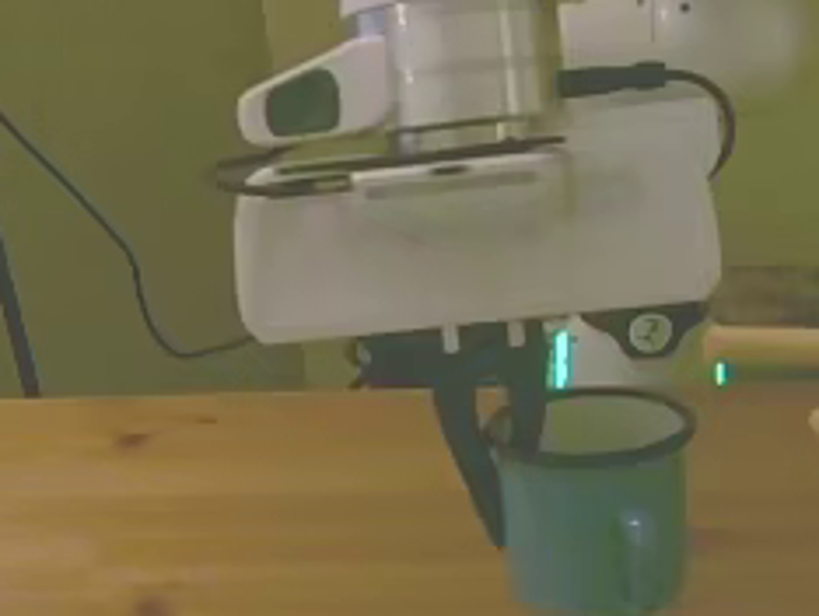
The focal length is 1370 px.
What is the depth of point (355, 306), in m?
0.572
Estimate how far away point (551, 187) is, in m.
0.554
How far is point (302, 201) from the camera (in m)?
0.566
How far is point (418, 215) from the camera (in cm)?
56.3
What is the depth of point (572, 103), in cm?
55.7
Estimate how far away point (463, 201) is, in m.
0.559
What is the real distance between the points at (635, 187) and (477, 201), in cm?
6.4
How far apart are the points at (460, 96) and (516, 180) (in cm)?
4.7
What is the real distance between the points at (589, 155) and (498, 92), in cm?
4.7
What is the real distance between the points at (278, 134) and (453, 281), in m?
0.091
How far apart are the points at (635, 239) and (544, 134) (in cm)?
5.5
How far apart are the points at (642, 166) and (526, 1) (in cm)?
7.8
